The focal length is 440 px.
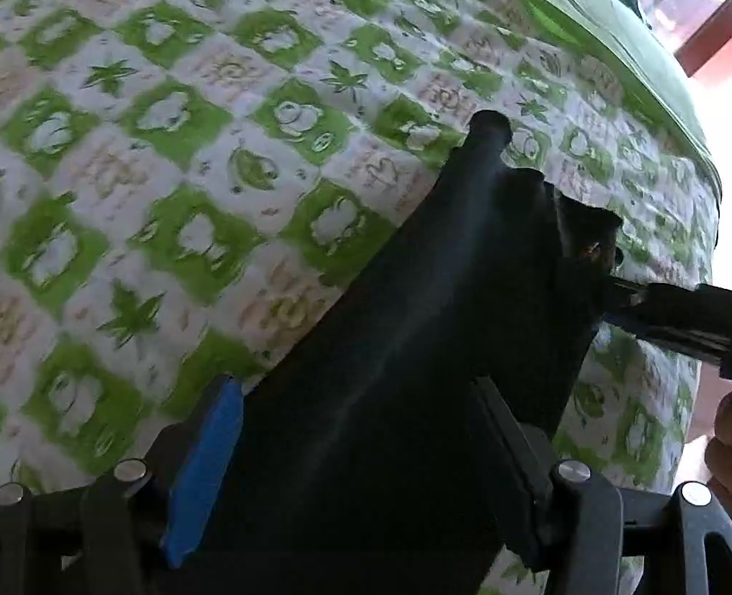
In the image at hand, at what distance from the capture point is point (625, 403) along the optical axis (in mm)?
204

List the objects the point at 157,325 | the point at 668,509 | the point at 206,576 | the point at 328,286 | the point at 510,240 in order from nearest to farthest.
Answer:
the point at 668,509 → the point at 206,576 → the point at 157,325 → the point at 328,286 → the point at 510,240

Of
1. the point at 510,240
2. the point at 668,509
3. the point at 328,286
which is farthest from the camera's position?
the point at 510,240

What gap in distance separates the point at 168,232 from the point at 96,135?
62mm

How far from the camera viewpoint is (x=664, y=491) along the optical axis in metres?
0.20

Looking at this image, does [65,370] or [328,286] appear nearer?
[65,370]

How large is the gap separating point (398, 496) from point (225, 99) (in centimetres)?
18.9

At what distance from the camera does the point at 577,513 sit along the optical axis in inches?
2.59

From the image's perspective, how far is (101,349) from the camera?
0.470 feet

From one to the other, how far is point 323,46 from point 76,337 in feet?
0.64

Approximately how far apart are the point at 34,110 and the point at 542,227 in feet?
0.84

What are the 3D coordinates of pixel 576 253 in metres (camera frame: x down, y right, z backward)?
(-0.020, 0.101, -0.196)

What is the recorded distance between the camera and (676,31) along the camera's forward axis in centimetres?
135.4

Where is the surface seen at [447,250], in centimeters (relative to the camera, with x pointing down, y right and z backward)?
(-2.0, 3.5, -18.5)

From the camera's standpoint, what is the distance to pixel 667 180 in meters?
0.29

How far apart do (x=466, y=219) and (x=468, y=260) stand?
1.8 cm

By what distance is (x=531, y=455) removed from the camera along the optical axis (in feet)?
0.28

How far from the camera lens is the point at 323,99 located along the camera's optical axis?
0.684 feet

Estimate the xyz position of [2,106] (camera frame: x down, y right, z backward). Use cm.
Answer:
(-9.1, -17.9, -14.8)

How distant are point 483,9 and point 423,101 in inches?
5.60

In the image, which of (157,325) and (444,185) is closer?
(157,325)

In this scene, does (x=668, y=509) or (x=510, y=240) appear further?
(x=510, y=240)

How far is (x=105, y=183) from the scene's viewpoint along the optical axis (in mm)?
158
